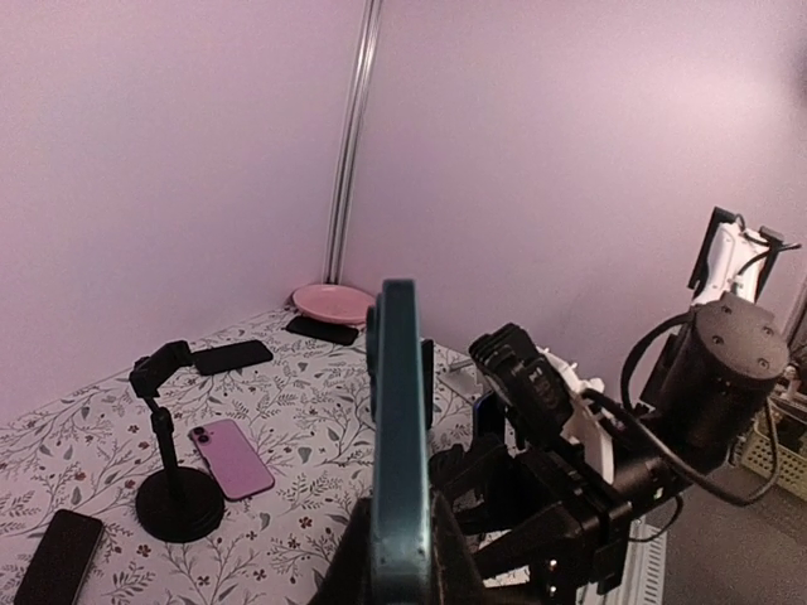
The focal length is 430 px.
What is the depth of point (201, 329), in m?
0.778
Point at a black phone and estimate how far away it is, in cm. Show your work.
Pixel: (332, 333)
Edge pixels: (290, 322), (355, 338)
Apparent span = √((355 − 290)² + (338 − 322)²) = 67 px
True span ≈ 14.6 cm
Depth = focal length × true span ÷ apparent span = 430 × 14.6 ÷ 67 = 93.7 cm
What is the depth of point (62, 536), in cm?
32.5
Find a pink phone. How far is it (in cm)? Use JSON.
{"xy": [242, 475], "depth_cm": 49.9}
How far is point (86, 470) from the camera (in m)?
0.430
